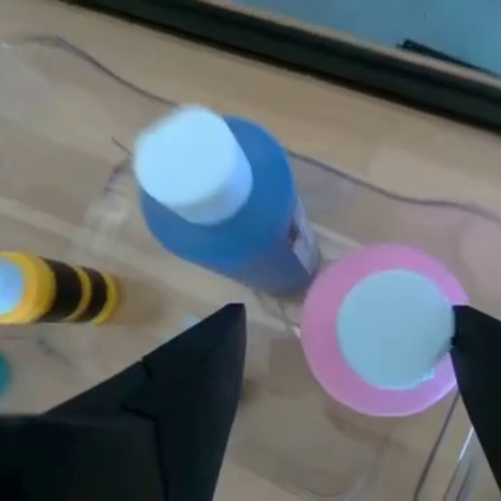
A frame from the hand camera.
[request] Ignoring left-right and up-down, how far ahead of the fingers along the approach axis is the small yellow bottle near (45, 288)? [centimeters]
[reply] It's 9.7 cm.
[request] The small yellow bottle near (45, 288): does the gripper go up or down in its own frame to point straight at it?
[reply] It's down.
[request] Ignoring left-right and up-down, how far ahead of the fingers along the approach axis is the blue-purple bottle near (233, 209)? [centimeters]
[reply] It's 3.0 cm.
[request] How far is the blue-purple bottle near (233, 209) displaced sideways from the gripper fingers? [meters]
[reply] Something like 0.033 m left.
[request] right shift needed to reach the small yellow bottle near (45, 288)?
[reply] nope
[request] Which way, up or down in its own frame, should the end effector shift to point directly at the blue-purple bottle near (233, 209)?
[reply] The gripper should go up.
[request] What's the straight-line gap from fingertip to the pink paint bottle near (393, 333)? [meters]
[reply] Something like 0.012 m.
